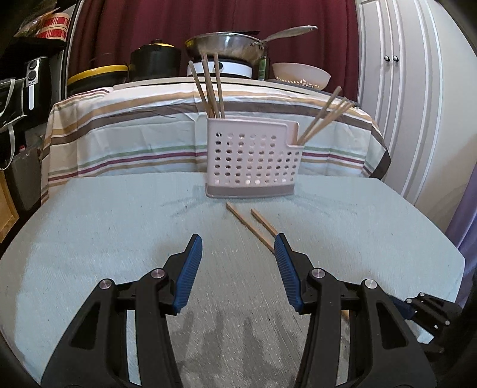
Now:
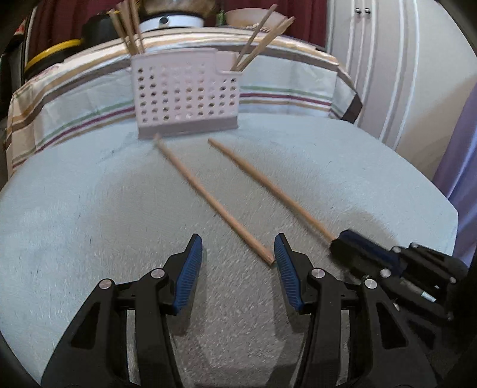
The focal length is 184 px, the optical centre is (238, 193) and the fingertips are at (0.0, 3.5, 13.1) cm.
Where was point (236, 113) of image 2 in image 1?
[294, 181]
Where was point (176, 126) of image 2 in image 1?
[245, 190]
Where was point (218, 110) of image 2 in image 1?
[281, 179]
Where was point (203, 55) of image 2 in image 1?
[276, 129]
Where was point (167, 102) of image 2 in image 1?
[240, 168]
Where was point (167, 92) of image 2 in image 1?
[241, 159]
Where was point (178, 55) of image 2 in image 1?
[255, 125]
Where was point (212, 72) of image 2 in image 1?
[281, 145]
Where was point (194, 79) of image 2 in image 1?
[266, 150]
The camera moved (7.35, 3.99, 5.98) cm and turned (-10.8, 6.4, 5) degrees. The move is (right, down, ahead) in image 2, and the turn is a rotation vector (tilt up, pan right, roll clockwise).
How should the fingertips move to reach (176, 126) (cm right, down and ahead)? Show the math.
Same point in image 1: (245, 190)
Lens distortion: too large to triangulate
Estimated depth: about 27.8 cm
Right of the camera: about -10.2 cm
Down from the camera: about -11.0 cm
From the fingertips = (right, down, depth) - fingertips = (-10.2, -11.0, 27.8) - (0.0, 3.5, 13.1) = (-10.2, -14.5, 14.7) cm
Between the fingers? no
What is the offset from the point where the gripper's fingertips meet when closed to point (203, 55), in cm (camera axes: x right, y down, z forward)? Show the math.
Same point in image 1: (276, 129)
Lens distortion: too large to triangulate
Estimated depth: about 21.7 cm
Right of the camera: about -5.3 cm
Down from the camera: about -20.7 cm
From the fingertips = (right, down, depth) - fingertips = (-5.3, -20.7, 21.7) - (0.0, 3.5, 13.1) = (-5.3, -24.2, 8.6) cm
Between the fingers? no
